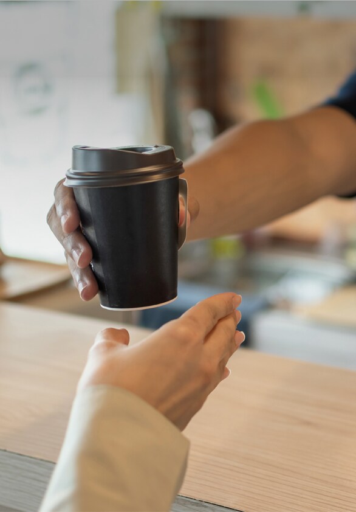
**What's the z-distance of the black takeaway coffee cup at 131,221 from the camera? Answer in inches. A rough figure will do.**
30 inches.

**Please determine whether the spot at pixel 204,421 is closer to the camera than the spot at pixel 172,353. (Y/N)**
N.

**Need depth of the spot at pixel 201,337 from the camera. Answer in inches. A rough figure will do.**
29 inches.

**What's the depth to the spot at pixel 92,415? Answer in inches. A rough figure will do.**
26 inches.

